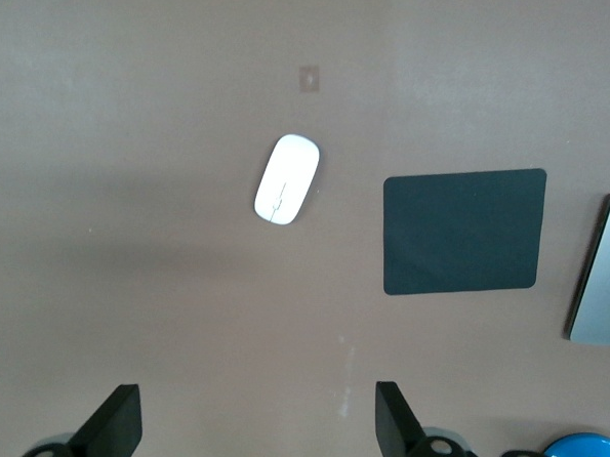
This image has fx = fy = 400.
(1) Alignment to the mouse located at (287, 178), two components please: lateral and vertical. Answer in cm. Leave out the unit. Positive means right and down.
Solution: [1.3, -10.9]
